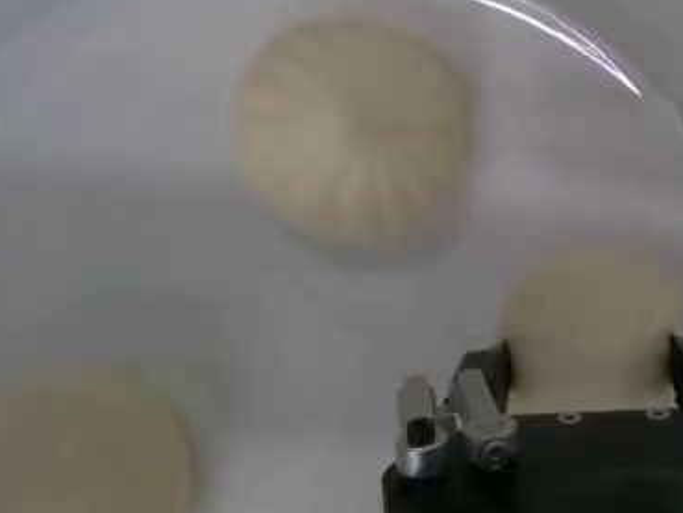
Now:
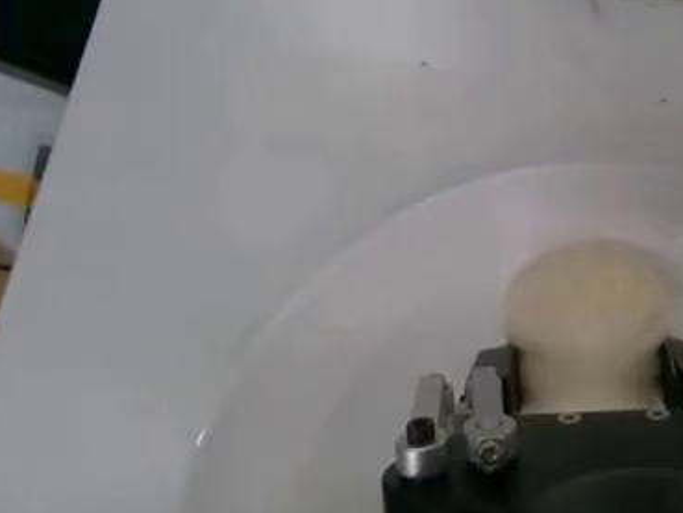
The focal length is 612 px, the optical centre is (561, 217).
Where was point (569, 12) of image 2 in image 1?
out of view
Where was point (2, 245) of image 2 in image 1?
out of view
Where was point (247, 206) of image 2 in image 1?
out of view
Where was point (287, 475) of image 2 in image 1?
out of view
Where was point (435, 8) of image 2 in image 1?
out of view
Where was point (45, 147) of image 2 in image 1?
out of view
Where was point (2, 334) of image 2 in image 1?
out of view
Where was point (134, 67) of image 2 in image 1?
out of view
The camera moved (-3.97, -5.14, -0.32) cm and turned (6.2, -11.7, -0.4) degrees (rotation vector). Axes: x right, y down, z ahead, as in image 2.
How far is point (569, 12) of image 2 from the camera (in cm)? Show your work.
Match in image 1: out of view, so can't triangulate
Depth: about 28.7 cm
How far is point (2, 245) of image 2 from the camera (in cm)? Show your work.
Match in image 1: out of view, so can't triangulate
Depth: about 76.4 cm
